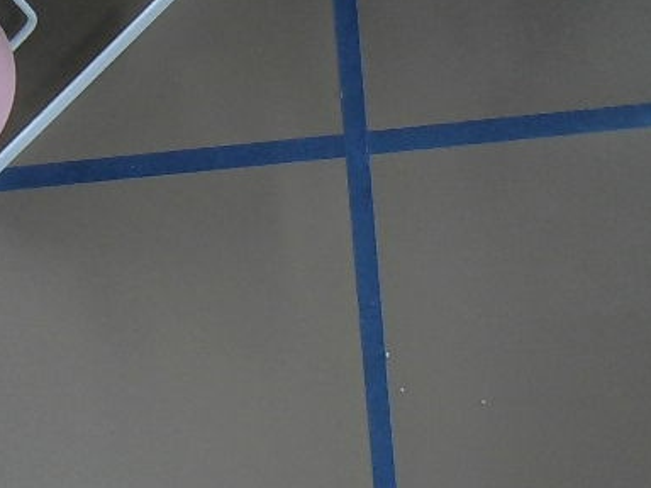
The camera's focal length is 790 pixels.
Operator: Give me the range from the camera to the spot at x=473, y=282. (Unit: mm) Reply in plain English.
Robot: The spot at x=473, y=282 appears at a camera distance of 341 millimetres.
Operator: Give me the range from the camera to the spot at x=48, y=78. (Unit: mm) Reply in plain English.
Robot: The spot at x=48, y=78 appears at a camera distance of 329 millimetres.
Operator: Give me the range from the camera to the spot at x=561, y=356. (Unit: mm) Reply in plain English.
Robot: The spot at x=561, y=356 appears at a camera distance of 344 millimetres.
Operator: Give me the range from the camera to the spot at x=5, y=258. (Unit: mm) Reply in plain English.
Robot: The spot at x=5, y=258 appears at a camera distance of 331 millimetres.
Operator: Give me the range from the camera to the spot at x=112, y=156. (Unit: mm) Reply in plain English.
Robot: The spot at x=112, y=156 appears at a camera distance of 332 millimetres.
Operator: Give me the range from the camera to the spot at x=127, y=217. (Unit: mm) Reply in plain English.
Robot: The spot at x=127, y=217 appears at a camera distance of 333 millimetres.
